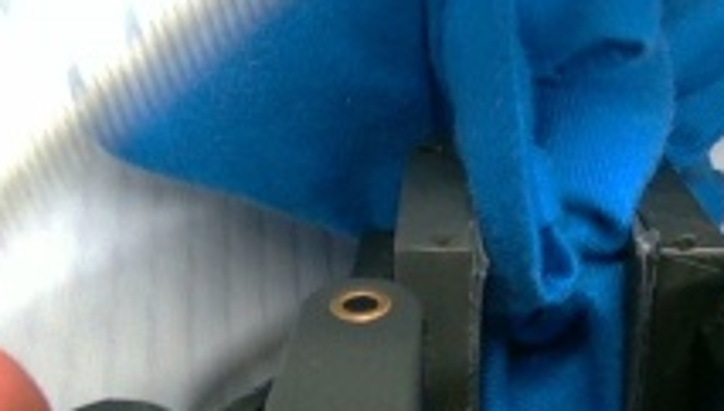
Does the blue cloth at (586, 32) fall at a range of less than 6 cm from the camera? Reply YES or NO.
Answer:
NO
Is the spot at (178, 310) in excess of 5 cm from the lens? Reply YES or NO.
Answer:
YES
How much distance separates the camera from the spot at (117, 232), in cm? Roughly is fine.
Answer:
13 cm
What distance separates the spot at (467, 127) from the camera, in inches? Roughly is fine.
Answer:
3 in
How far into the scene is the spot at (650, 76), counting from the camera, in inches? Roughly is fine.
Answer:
3 in
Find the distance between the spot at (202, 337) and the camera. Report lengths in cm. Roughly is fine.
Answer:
12 cm
